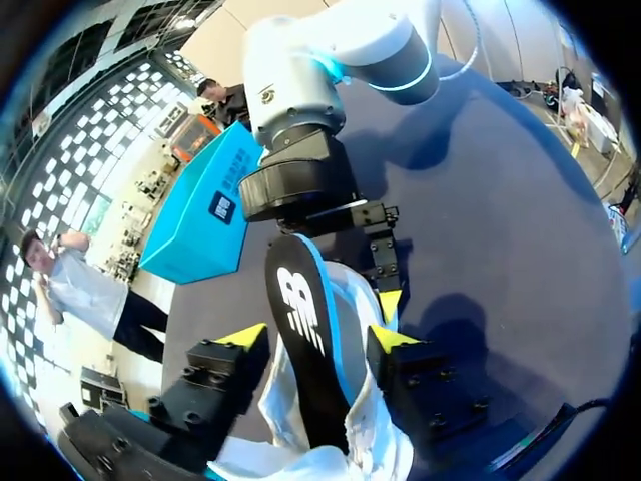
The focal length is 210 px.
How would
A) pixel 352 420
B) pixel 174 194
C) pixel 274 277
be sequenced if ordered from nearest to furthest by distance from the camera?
pixel 352 420
pixel 274 277
pixel 174 194

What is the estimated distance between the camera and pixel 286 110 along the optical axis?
15.2cm

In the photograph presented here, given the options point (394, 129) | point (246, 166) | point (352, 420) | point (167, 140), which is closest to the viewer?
point (352, 420)

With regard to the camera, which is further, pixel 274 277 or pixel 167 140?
pixel 167 140

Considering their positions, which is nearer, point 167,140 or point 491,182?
point 491,182

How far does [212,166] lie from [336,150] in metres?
0.321

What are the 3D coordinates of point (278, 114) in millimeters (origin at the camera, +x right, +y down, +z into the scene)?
(-34, -112, 154)

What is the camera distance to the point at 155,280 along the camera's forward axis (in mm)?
3178

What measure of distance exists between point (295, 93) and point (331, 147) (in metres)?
0.063

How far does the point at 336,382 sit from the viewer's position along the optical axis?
0.366ft

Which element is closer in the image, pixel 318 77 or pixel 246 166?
pixel 318 77

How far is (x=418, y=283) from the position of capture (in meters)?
0.208

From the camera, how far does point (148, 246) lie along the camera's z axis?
44.9 cm

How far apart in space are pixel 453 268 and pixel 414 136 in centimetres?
23.8

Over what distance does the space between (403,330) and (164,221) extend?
2.121 feet

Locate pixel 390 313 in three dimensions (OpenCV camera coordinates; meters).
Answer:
(0.061, 0.058, 0.169)

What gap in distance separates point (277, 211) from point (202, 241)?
10.04 inches

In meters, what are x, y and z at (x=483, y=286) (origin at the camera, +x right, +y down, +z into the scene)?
(0.167, 0.041, 0.165)

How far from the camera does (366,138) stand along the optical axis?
14.31 inches

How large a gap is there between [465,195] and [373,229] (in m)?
0.157

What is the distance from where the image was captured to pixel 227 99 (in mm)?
1373

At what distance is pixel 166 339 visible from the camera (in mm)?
447

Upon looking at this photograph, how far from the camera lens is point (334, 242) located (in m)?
0.293
